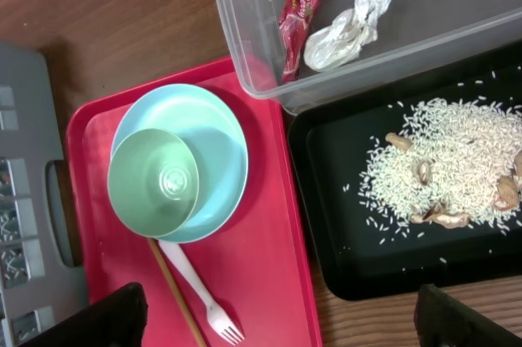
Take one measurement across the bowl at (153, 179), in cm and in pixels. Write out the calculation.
True size ≈ 12.0 cm
Edges: (153, 129), (153, 237)
Size in the image = 237 - 129 = 108 px
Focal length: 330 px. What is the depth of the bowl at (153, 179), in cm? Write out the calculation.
Depth = focal length * true size / size in the image = 330 * 12.0 / 108 = 36.7 cm
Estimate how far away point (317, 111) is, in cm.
31.9
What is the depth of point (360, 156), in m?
0.334
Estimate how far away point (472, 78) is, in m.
0.303
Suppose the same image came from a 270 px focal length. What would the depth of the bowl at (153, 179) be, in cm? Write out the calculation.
Depth = focal length * true size / size in the image = 270 * 12.0 / 108 = 30.0 cm
